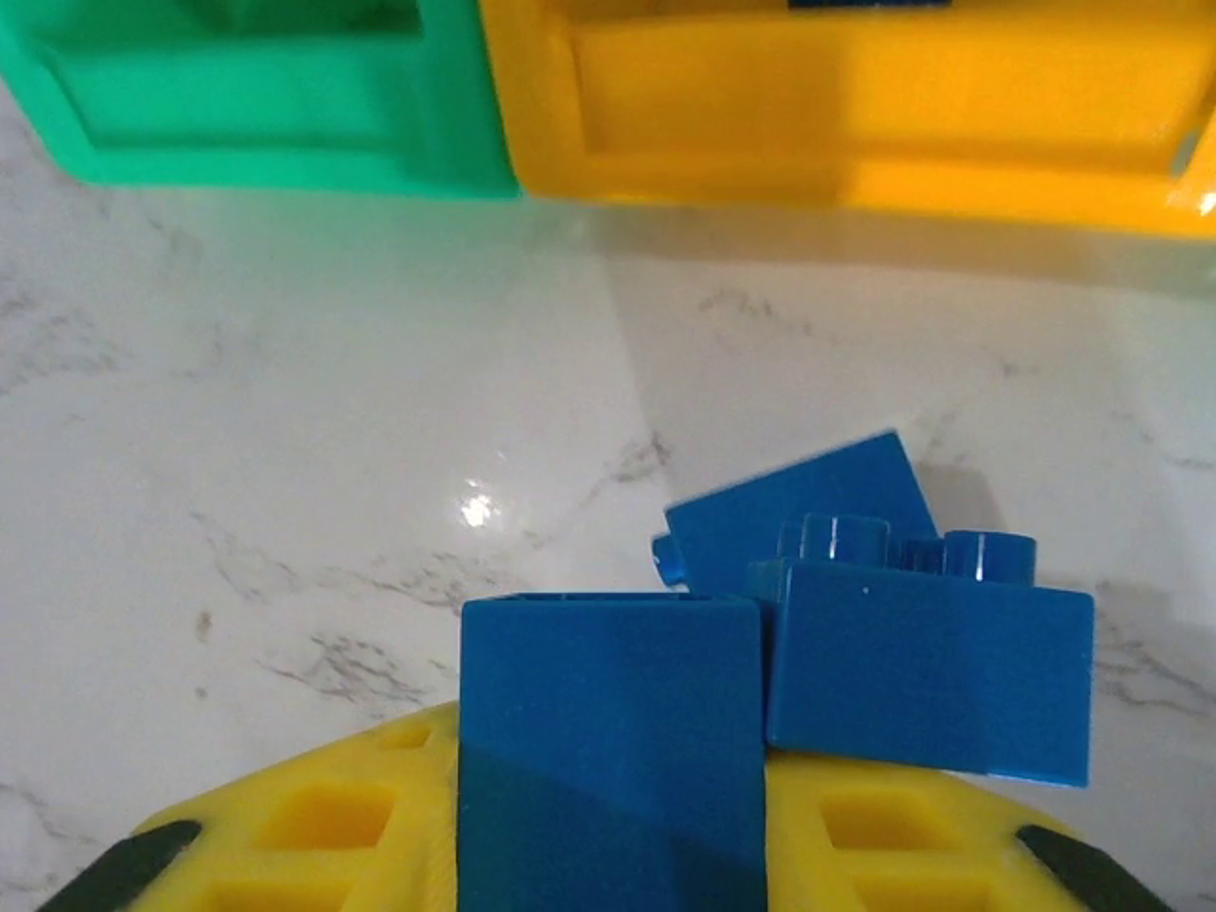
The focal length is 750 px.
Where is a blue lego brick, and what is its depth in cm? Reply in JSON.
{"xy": [614, 707], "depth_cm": 7.3}
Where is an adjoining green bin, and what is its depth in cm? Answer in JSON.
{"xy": [225, 94], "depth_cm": 15.0}
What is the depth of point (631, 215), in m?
0.166
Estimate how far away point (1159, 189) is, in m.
0.105
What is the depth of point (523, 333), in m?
0.169
